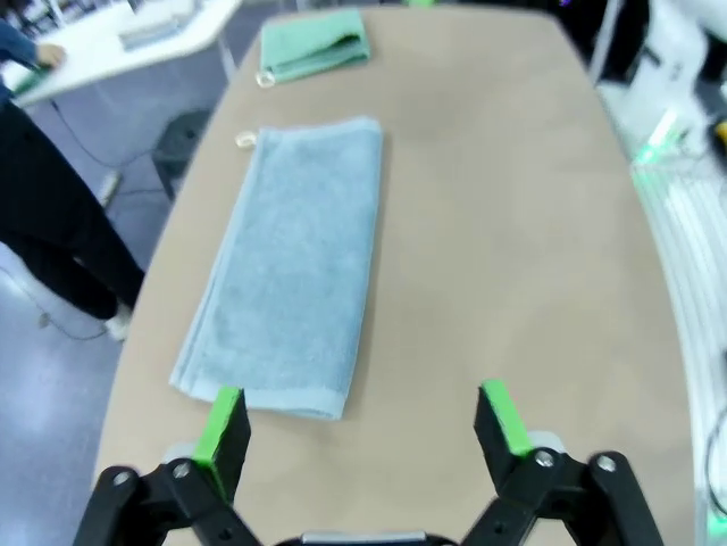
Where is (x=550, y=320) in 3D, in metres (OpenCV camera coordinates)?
(0.180, 0.038, 0.367)

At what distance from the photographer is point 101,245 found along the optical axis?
99.3cm

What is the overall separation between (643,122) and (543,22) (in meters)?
0.279

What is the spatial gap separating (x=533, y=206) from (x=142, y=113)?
8.239ft

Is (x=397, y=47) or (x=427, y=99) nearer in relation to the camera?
(x=427, y=99)

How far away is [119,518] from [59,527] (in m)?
1.692

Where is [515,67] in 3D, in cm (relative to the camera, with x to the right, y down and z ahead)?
(24.5, -34.2, 57.0)

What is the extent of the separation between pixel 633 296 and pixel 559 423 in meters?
0.164

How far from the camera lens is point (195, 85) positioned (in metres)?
2.225

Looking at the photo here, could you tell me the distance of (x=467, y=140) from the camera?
49.2 cm

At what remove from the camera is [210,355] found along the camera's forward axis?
380 millimetres

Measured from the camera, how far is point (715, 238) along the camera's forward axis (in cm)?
54.7

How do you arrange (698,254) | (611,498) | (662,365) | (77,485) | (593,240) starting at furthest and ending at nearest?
1. (77,485)
2. (698,254)
3. (593,240)
4. (662,365)
5. (611,498)

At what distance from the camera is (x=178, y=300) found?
0.417 metres

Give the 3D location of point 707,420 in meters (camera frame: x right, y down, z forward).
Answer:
(0.486, 0.197, 0.408)

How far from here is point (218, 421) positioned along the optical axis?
11.2 centimetres

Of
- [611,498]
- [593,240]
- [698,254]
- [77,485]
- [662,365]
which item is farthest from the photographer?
[77,485]

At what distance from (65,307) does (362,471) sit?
1786 mm

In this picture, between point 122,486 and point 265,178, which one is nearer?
point 122,486

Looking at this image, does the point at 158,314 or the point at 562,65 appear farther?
the point at 562,65

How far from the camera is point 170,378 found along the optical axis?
1.219 feet

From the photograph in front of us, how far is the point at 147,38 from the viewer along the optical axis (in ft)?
2.520

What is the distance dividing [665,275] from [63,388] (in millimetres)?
1871
